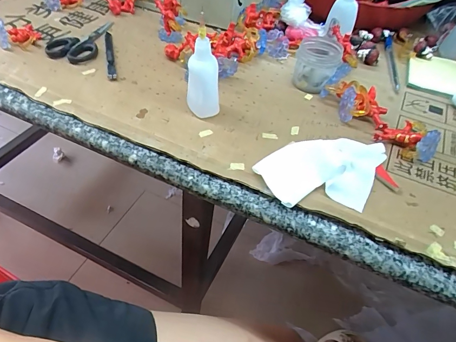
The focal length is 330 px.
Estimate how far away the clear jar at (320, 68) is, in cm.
40.4
